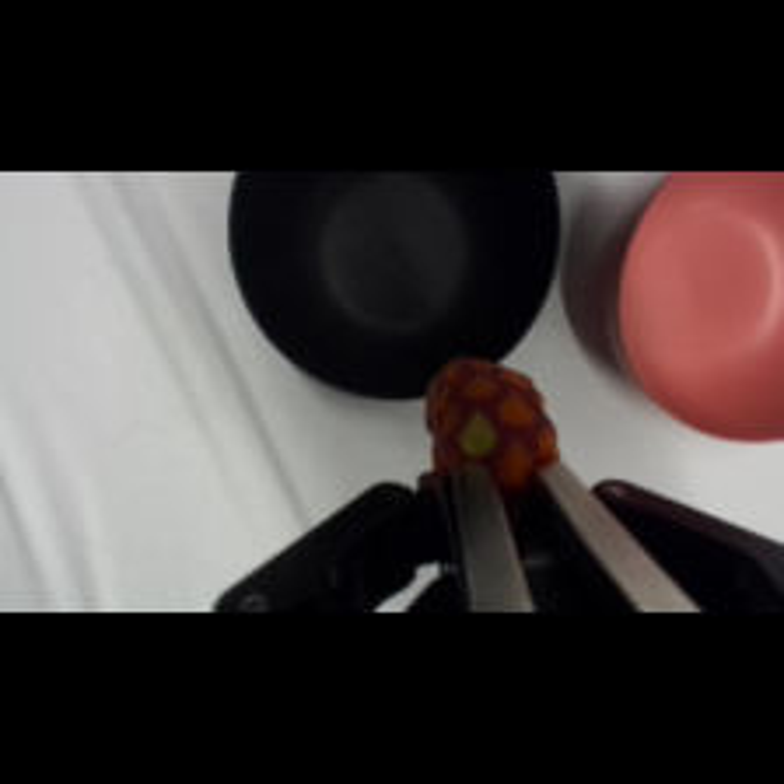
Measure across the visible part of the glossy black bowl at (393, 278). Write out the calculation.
Physical span ≈ 16.8 cm
Edge pixels: (239, 285), (547, 285)
Span in pixels = 547 − 239 = 308 px
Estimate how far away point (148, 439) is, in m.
0.307
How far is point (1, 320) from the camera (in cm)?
29.1
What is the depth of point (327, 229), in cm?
27.7
